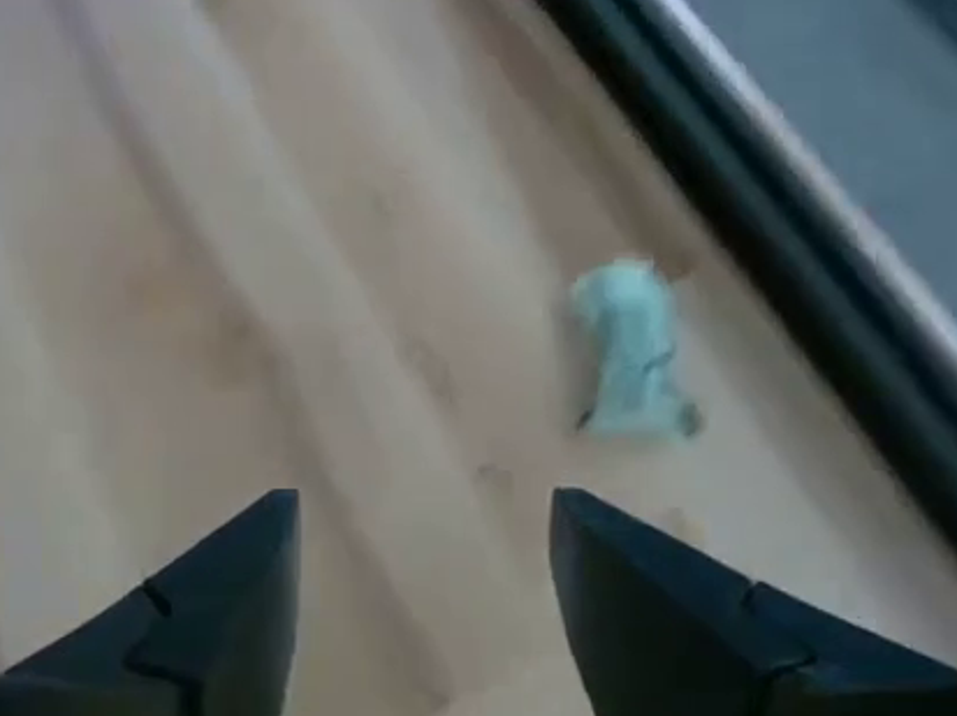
**In the camera view, does sliding the stray packet at (636, 381) toward the dark rail at (793, 200) mean moving it left or right?
a: right
b: left**
a

**Suppose the image is a map with north at the top. Is the dark rail at (793, 200) north of the stray packet at (636, 381)?
a: yes
b: no**
a

**If the camera panned right, would the dark rail at (793, 200)'s distance from the centre of the view grow?
a: yes
b: no**
b

**Sweeping your gaze down the frame from its upper edge, which would you notice first, the dark rail at (793, 200) or the stray packet at (636, 381)?
a: the dark rail
b: the stray packet**
a

